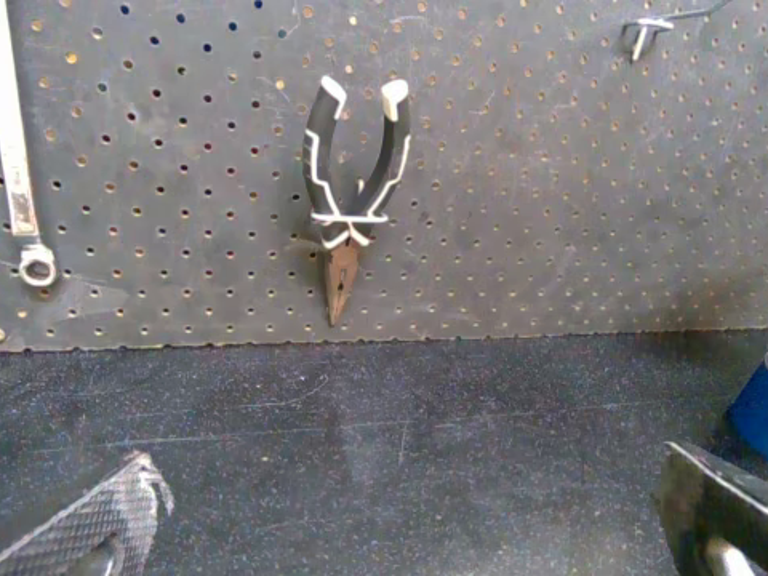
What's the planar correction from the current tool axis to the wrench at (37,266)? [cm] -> Shift 21.5 cm to the left and 4.4 cm down.
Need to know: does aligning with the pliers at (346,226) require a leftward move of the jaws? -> Yes.
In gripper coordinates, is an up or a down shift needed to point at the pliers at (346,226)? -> Go down.
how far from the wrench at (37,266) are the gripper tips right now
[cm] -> Looks like 28.6 cm.
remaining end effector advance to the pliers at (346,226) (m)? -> The pliers at (346,226) is 0.222 m ahead.
